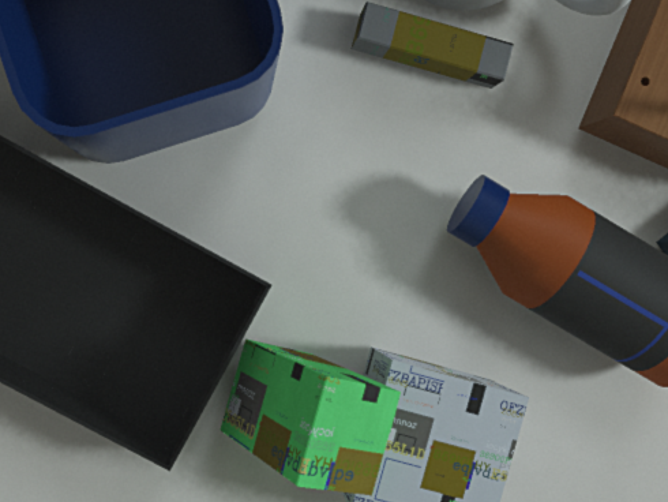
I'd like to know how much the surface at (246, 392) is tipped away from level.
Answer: 64°
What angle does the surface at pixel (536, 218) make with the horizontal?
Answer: 34°
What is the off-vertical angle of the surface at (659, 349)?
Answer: 53°
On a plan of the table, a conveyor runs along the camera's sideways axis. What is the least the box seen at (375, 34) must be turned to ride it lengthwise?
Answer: 15°
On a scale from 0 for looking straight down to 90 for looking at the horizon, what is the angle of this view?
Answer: 7°
